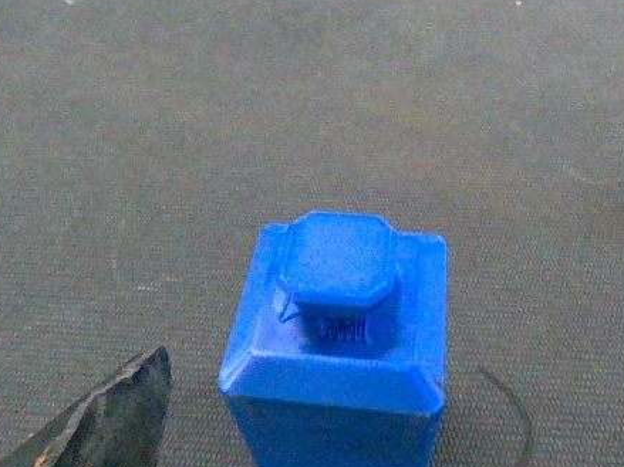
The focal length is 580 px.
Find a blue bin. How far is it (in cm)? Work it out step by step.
Position in the image: (333, 376)
Edges: (228, 345), (444, 366)
Size in pixels = √((444 − 228)² + (366 − 345)²) = 217 px
Physical size ≈ 4.5 cm
Distance from the camera = focal length × physical size / size in pixels = 580 × 4.5 / 217 = 12.0 cm
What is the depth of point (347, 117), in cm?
28.5
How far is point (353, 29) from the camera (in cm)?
34.3
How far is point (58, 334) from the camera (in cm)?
20.5
